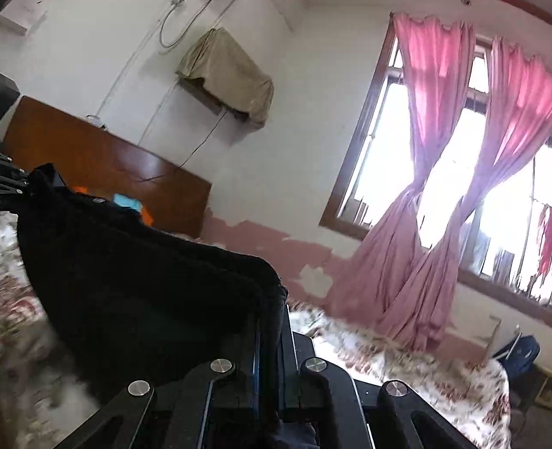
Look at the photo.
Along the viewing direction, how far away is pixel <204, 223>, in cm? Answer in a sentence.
Along the camera's viewing axis, pixel <204, 223> is 201.8 cm out.
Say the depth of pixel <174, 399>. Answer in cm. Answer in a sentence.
The distance between the camera and pixel <174, 399> comes out to 5.9 cm.
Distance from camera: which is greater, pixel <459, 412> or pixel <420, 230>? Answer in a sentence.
In this photo, of pixel <459, 412> and pixel <420, 230>, the more distant one is pixel <420, 230>.
